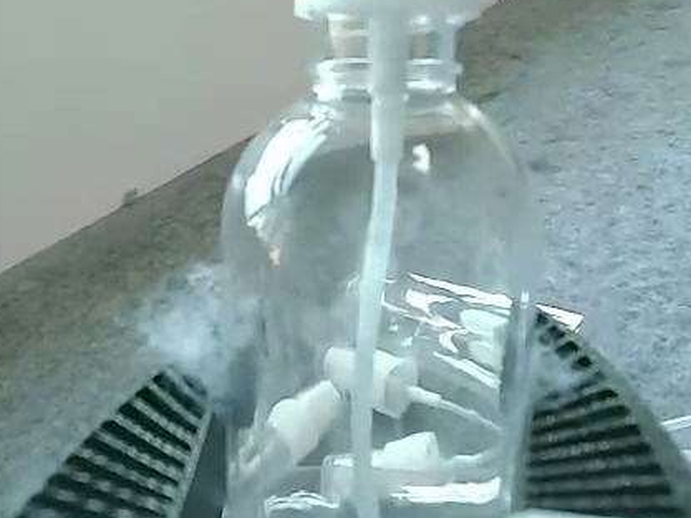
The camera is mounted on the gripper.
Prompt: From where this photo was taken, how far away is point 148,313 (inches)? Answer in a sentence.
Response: The z-distance from the camera to point 148,313 is 15.2 in.

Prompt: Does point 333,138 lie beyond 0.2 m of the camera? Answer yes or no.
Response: no

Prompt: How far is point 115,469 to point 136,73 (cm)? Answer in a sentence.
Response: Point 115,469 and point 136,73 sit about 42.4 cm from each other.

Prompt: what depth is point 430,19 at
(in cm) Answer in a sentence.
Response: In camera coordinates, point 430,19 has a depth of 9.7 cm.

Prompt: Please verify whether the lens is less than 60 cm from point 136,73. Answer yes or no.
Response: yes

